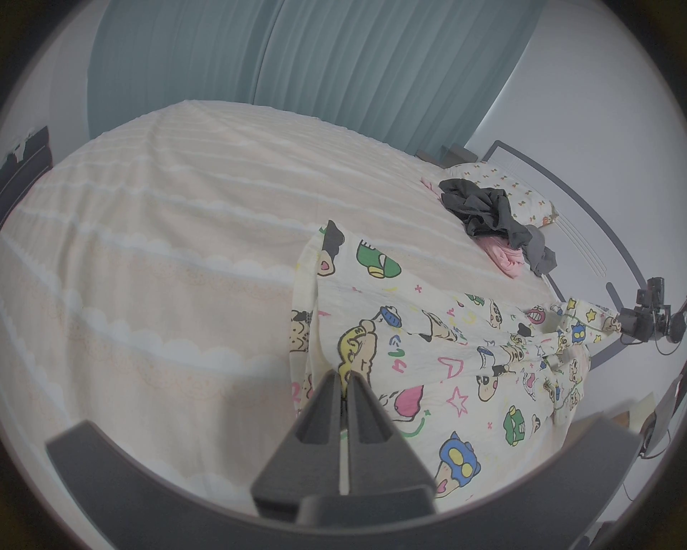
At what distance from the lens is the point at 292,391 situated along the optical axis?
105mm

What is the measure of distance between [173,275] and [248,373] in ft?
0.318

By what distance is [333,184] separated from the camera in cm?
30.6

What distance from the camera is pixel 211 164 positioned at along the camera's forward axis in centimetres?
22.8

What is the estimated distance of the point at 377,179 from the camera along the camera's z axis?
0.411 meters

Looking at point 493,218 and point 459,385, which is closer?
point 459,385

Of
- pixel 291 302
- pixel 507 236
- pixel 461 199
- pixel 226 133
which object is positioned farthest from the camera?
pixel 461 199

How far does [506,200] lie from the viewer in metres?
0.419

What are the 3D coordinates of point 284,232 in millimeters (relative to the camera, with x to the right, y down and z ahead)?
(-61, -46, 192)

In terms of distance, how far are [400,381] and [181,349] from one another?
5.63 inches

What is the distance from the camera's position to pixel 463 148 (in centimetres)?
121.9

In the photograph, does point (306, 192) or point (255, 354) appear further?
point (306, 192)

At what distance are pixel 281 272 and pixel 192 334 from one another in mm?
86

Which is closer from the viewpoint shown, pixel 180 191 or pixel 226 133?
pixel 180 191

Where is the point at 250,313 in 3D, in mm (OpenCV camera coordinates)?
(-67, 28, 126)

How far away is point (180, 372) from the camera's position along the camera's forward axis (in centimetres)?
8.3

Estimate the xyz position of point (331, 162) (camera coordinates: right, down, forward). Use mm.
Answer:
(-24, -252, 378)

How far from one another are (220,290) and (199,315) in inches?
0.99

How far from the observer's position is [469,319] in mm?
177

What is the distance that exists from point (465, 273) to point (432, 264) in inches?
3.31

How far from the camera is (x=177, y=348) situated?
0.090 meters

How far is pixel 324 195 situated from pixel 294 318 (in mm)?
204

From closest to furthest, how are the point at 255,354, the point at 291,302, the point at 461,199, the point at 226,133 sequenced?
the point at 255,354 → the point at 291,302 → the point at 226,133 → the point at 461,199
